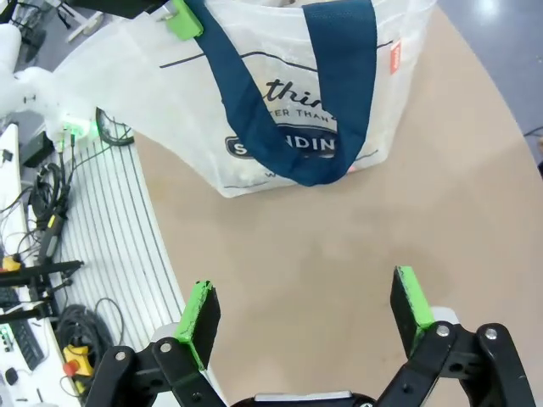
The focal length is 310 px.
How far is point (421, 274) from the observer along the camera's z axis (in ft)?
1.253

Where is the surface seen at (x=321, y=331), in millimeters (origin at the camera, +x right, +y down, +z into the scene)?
(71, 175, 411)

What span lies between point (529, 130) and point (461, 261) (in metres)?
1.260

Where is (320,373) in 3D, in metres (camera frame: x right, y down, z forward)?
(0.071, 0.243, 0.406)

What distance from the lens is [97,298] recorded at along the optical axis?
0.714m

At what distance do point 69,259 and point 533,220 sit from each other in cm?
107.6

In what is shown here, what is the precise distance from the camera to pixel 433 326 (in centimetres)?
8.7

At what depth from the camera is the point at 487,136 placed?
36.6 cm

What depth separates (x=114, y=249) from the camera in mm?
698

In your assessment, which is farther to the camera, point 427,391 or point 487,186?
point 487,186

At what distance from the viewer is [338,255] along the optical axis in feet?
1.357

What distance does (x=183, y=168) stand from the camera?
0.485m

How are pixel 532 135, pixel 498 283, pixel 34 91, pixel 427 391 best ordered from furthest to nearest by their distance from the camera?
1. pixel 532 135
2. pixel 34 91
3. pixel 498 283
4. pixel 427 391

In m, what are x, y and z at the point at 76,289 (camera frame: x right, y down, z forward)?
(-0.565, 0.232, 0.740)

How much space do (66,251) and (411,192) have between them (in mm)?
891

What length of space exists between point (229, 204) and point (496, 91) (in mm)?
463

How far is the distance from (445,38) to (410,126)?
179 millimetres

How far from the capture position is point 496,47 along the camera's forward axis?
1104 millimetres

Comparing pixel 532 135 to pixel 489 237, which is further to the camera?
pixel 532 135

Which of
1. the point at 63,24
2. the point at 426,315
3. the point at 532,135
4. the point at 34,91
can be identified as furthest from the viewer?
the point at 63,24

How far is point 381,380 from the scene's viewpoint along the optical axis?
382mm

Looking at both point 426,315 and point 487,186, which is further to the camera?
point 487,186

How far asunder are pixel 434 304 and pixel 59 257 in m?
0.956
